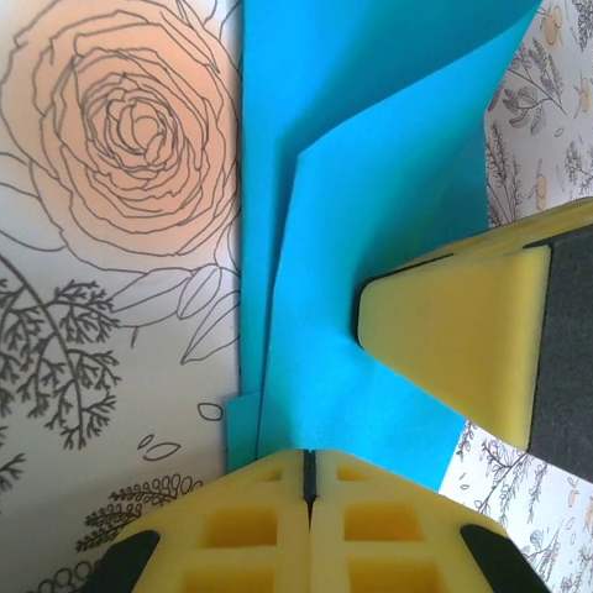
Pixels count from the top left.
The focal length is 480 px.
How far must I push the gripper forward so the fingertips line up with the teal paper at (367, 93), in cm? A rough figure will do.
4
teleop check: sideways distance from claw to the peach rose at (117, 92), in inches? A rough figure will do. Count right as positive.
-1
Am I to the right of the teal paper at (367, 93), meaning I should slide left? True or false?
false
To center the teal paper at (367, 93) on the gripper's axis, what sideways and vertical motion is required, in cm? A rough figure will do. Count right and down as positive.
(1, -7)
